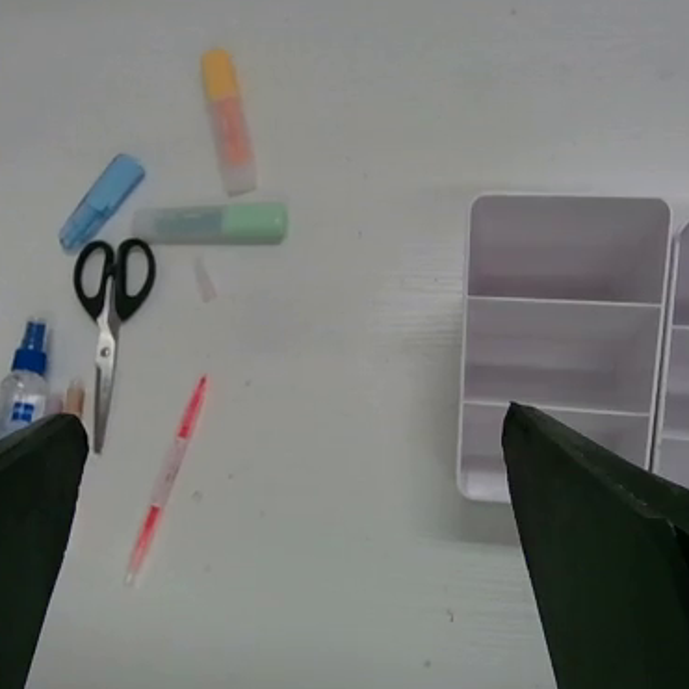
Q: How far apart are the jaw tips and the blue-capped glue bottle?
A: 413 mm
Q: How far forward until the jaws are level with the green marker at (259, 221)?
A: 311 mm
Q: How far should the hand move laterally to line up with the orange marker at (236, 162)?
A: left by 52 mm
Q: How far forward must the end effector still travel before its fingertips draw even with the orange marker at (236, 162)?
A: 360 mm
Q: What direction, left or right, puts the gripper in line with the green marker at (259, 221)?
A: left
